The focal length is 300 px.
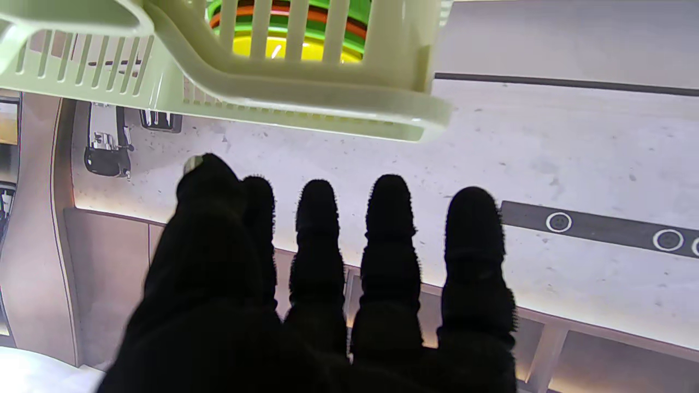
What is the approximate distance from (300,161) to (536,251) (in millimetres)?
397

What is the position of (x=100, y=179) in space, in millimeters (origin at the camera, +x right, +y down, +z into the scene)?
(-512, -52, 656)

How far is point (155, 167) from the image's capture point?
619 millimetres

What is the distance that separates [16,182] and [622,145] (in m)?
1.271

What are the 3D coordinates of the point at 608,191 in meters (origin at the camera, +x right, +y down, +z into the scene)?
(0.359, -0.016, 0.382)

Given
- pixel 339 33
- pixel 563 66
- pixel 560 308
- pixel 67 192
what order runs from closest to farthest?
pixel 339 33, pixel 563 66, pixel 560 308, pixel 67 192

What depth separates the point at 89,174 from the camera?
25.86 inches

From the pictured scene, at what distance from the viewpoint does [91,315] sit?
75.1cm

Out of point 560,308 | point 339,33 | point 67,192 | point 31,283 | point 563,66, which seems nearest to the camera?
point 339,33

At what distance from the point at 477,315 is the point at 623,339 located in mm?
514

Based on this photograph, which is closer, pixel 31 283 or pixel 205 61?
pixel 205 61

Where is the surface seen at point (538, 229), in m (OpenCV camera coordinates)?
(0.294, 0.037, 0.423)

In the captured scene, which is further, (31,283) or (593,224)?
(31,283)

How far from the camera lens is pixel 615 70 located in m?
0.357

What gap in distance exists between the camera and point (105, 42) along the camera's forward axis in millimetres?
371

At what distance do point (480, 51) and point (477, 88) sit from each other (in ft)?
0.157

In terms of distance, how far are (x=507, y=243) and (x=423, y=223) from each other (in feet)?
0.404

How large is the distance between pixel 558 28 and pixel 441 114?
14.49 inches

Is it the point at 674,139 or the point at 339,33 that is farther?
the point at 674,139

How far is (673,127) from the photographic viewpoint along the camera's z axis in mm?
349

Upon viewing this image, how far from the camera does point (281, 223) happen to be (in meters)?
0.568

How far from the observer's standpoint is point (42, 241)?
28.82 inches

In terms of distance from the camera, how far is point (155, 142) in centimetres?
60.7
